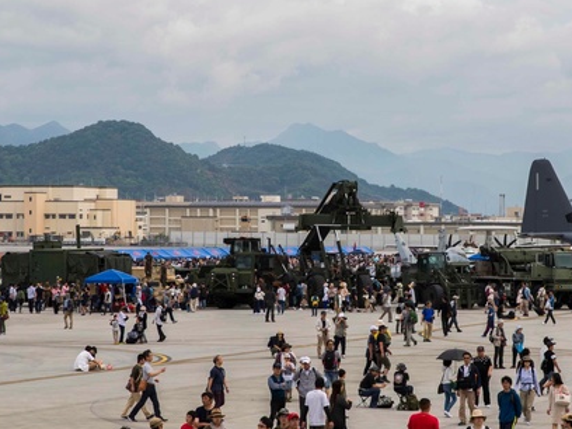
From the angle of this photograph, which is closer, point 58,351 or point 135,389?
point 135,389

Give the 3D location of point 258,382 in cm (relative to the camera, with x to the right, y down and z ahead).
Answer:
(-67, 413, 3223)

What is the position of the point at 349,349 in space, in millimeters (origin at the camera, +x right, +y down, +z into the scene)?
(2022, 4292, 41460)

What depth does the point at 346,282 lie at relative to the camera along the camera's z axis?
63914 mm

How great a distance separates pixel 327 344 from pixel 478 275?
107ft

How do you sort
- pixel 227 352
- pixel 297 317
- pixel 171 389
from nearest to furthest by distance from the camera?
pixel 171 389 → pixel 227 352 → pixel 297 317

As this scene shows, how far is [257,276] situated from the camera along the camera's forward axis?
60758 mm

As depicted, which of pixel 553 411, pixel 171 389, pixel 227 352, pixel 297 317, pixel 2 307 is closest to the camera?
pixel 553 411

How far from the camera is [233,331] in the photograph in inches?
1924

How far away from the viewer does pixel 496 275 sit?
60394mm

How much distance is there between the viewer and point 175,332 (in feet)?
159

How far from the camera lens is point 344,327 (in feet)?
109

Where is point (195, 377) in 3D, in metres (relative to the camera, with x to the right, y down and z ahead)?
(-2.29, 4.14, 33.19)

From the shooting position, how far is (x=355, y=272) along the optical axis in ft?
214

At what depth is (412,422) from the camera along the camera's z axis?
686 inches

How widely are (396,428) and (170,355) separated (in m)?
16.2

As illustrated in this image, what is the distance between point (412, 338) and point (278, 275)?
19410 millimetres

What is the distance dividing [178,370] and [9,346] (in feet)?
33.6

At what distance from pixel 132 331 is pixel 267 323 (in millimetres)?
10458

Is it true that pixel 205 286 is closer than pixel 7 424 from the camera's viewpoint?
No

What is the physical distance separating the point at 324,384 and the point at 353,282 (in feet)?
131

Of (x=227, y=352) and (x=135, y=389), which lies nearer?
(x=135, y=389)

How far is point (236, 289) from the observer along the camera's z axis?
202 ft
